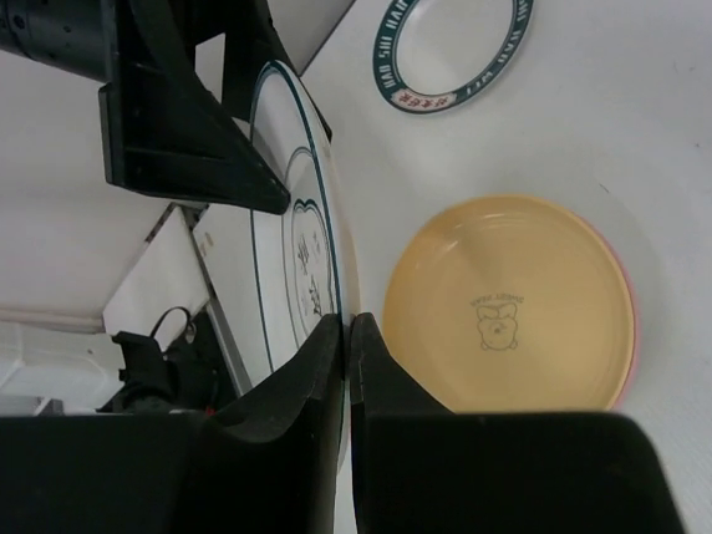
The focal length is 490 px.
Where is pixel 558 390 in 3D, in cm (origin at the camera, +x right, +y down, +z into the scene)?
(14.4, 8.8, 34.6)

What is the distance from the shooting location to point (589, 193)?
374 millimetres

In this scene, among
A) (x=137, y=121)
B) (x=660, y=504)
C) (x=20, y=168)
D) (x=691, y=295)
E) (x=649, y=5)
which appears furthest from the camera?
(x=20, y=168)

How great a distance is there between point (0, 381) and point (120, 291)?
44.0 cm

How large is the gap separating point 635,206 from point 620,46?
0.131 m

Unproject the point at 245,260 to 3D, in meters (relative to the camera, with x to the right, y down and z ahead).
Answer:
(-0.143, -0.008, 0.646)

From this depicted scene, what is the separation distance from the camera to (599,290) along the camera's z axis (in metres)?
0.333

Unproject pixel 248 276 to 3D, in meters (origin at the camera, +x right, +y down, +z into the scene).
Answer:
(-0.138, 0.013, 0.639)

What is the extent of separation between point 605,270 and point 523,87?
7.46 inches

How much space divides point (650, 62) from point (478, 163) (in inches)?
5.93

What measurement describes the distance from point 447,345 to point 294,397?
0.339 m

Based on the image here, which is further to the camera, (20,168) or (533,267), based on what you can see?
(20,168)

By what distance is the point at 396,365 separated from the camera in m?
0.101

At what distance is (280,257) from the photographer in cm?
26.8

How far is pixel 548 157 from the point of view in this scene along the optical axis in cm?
40.1

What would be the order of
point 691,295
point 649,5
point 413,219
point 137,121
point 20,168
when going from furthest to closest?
point 20,168 → point 413,219 → point 649,5 → point 691,295 → point 137,121

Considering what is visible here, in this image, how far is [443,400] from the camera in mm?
402

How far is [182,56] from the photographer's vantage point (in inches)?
8.28

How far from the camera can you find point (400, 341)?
1.401ft

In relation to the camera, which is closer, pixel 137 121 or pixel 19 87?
pixel 137 121

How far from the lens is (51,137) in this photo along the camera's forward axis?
636mm

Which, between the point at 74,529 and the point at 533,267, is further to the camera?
the point at 533,267

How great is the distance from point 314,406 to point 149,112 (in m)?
0.196
